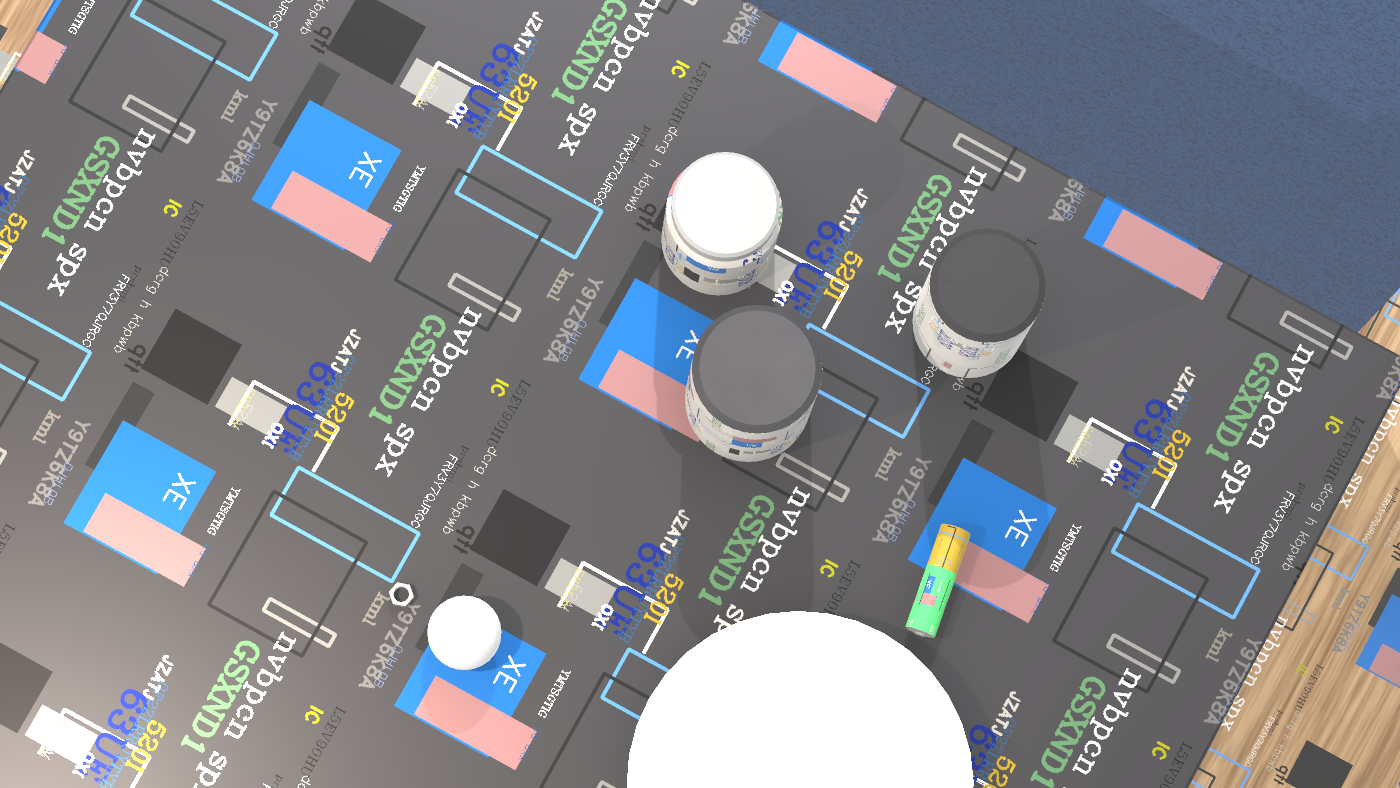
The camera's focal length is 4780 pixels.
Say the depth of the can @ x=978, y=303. 270 centimetres
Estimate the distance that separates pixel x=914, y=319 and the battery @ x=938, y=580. 16 centimetres
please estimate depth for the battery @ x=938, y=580 278 centimetres
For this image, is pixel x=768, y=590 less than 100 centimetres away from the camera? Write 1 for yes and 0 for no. 0
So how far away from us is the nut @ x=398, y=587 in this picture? 278 centimetres
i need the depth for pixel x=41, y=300 281 centimetres
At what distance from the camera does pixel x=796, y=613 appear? 277 centimetres
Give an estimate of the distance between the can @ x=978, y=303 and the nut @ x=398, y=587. 38 centimetres
